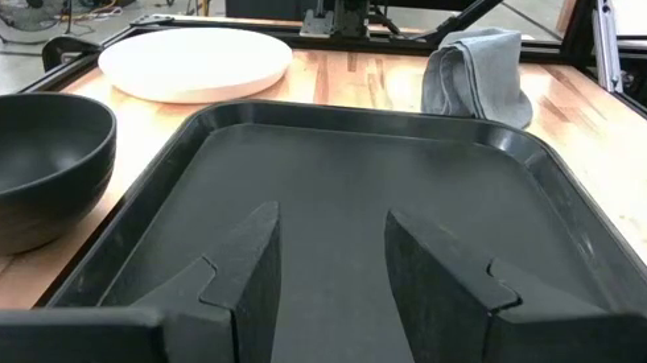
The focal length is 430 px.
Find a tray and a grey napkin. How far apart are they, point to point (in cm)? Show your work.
Tray: at (358, 169), depth ≈ 39.9 cm
Grey napkin: at (472, 78), depth ≈ 47.7 cm
Gap in the image plane ≈ 17.0 cm
Depth gap = 47.7 − 39.9 = 7.8 cm
Distance = √(gap in the image plane² + depth gap²) = √(17.0² + 7.8²) = 18.7 cm
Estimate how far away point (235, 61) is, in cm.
62.7
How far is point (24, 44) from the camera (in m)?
3.099
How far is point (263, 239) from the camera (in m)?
0.083
